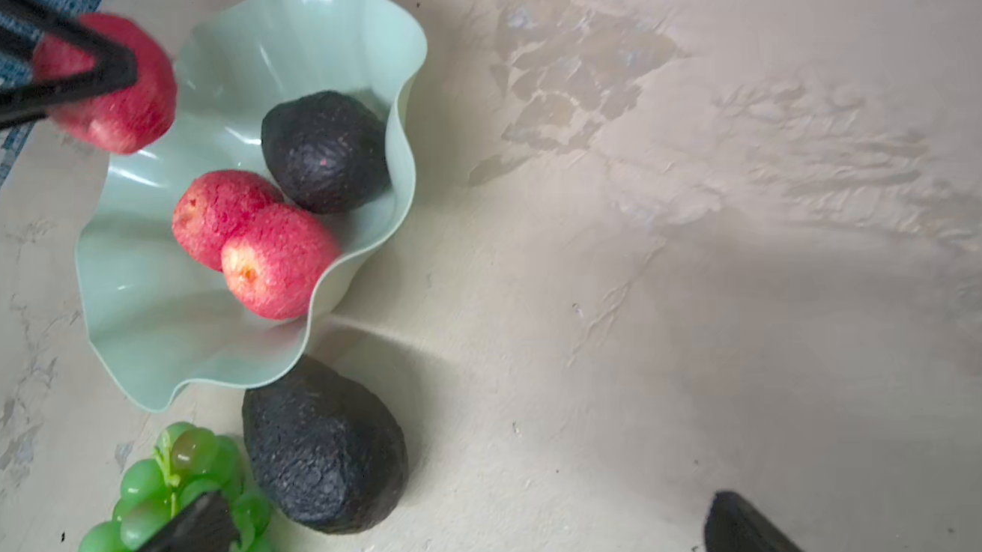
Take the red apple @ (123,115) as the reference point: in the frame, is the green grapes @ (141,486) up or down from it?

down

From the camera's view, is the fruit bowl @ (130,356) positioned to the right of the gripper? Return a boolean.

False

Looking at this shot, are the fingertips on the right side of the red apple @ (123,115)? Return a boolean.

True

